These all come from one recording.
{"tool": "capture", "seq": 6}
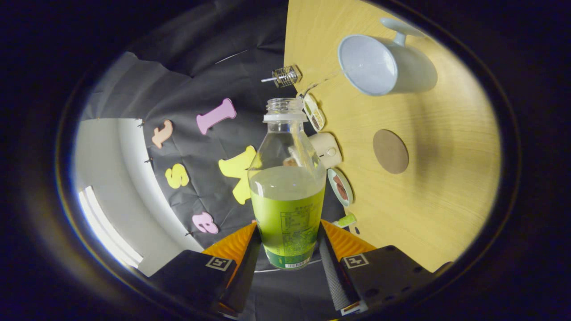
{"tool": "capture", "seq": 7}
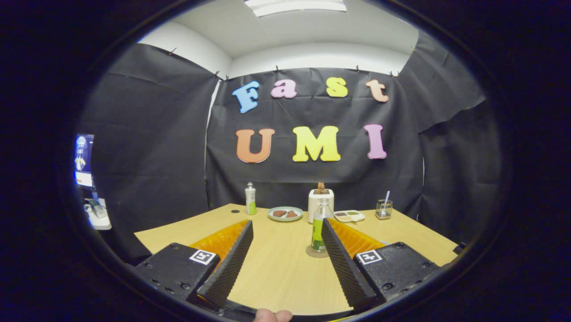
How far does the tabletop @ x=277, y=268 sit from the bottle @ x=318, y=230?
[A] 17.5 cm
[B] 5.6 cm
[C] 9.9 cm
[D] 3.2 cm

A

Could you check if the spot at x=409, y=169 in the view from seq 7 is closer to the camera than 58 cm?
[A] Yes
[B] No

B

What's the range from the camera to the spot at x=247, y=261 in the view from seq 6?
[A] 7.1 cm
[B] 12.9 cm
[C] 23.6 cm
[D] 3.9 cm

A

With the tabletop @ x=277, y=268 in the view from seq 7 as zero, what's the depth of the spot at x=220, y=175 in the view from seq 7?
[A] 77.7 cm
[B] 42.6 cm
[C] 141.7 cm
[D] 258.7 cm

A

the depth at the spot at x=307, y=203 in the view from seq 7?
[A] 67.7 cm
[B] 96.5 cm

B

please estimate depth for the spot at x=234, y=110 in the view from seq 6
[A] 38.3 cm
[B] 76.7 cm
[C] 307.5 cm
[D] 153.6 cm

B

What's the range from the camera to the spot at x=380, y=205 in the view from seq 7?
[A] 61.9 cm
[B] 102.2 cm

A

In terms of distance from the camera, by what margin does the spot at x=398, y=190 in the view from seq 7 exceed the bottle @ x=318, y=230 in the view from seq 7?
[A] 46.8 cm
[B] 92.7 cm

A

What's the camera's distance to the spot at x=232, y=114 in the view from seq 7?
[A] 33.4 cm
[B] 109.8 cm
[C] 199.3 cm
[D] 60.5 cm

B

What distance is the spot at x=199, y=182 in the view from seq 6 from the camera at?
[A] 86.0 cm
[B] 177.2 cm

A

